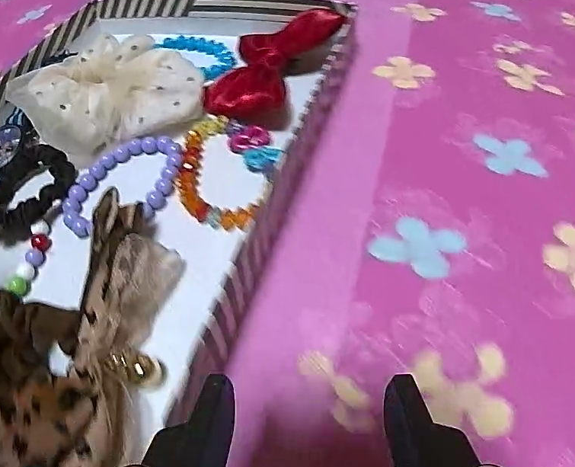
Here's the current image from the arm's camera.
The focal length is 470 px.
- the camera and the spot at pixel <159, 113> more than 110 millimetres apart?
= Yes.
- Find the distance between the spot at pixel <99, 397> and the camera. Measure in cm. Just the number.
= 15.1
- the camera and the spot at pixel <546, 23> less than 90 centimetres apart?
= Yes.
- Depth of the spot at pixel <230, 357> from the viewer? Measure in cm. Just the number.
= 18.5
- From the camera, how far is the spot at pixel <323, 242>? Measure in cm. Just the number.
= 21.8
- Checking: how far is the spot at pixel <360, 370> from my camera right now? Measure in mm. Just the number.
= 178
